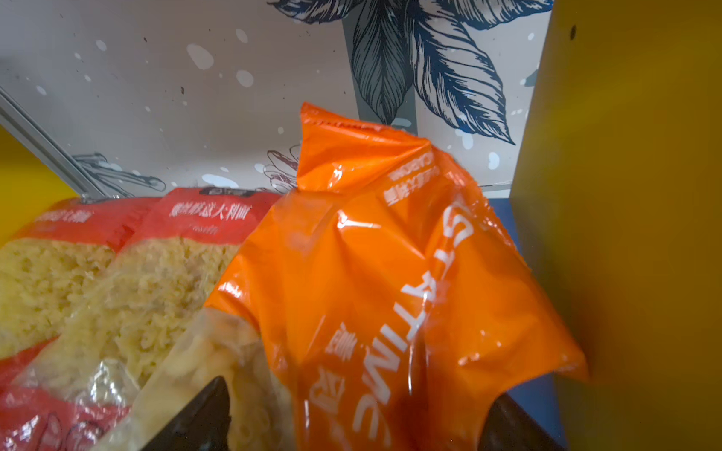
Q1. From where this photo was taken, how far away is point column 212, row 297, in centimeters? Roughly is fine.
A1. Approximately 15cm.

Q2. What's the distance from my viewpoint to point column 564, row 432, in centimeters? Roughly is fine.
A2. Estimated at 14cm.

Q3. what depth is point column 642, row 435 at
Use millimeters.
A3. About 92mm from the camera.

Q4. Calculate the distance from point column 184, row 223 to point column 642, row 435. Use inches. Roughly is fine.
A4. About 11in, straight-line.

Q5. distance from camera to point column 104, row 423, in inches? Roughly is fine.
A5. 6in.

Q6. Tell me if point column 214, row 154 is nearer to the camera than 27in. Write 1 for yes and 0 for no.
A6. 1

